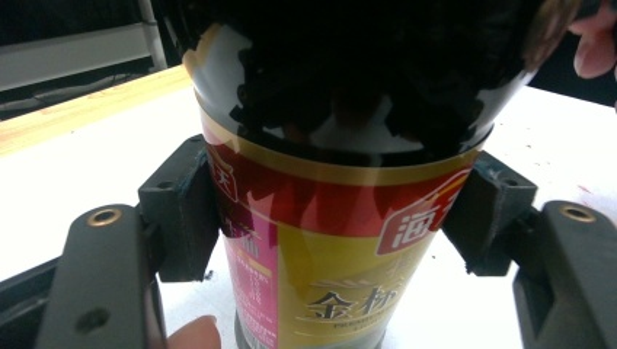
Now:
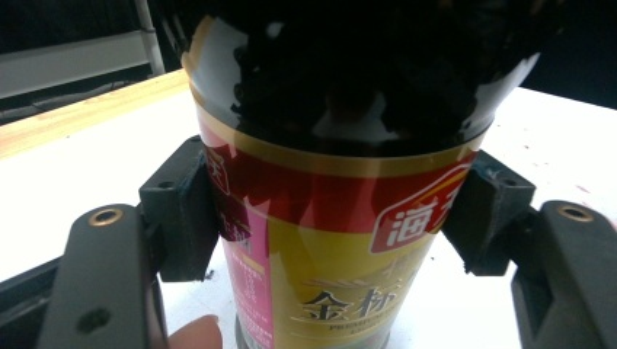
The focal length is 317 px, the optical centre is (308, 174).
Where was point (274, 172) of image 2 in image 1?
[278, 180]
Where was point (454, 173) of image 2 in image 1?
[457, 178]
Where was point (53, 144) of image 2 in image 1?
[55, 139]
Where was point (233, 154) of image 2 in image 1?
[236, 159]
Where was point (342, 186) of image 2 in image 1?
[346, 195]
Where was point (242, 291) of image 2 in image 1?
[245, 292]
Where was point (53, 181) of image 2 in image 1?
[56, 176]
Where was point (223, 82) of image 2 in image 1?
[225, 89]
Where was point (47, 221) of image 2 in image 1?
[51, 217]
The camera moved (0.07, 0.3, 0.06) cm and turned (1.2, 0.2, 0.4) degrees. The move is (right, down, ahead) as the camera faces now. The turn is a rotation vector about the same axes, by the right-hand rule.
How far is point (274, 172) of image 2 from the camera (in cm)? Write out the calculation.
In image 1: (278, 180)
Lens distortion: small
With the camera's turn undone = (278, 180) rotated by (-1.2, -0.2, -0.4) degrees = (277, 187)
Shift in y = 187 - 172 = 15 px
Pixels from centre = 187 - 174 = 13 px
Depth = (focal length * move down - pixels from centre * move ahead) / shift = (317 * 0.3 - 13 * 0.06) / 15 = (95.1 - 0.78) / 15 = 94.32 / 15 = 6.3 cm
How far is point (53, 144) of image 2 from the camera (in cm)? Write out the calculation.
In image 1: (55, 139)
Lens distortion: small
With the camera's turn undone = (55, 139) rotated by (-1.2, -0.2, -0.4) degrees = (53, 147)
Shift in y = 147 - 144 = 3 px, too small to triangulate
Depth: about 28.1 cm
